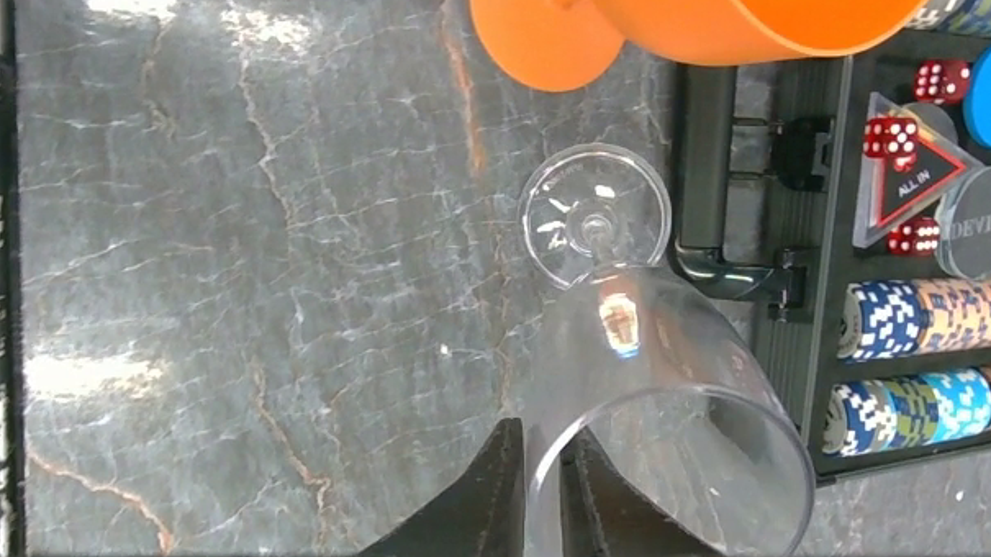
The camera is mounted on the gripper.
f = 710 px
Prompt: Hey, can you tell me whether the black case at x=796, y=284 is to the left of the gripper? Reply YES or NO.
Response: NO

Prompt: Right or left — which way should the gripper go to line up with the orange cup?
Response: Right

Prompt: How does the black case at x=796, y=284 compare with the orange cup in distance from the camera? Answer farther or closer.
Response: Farther

Prompt: On screen, relative to the black case at x=796, y=284, is the orange cup up or down?
Response: Up

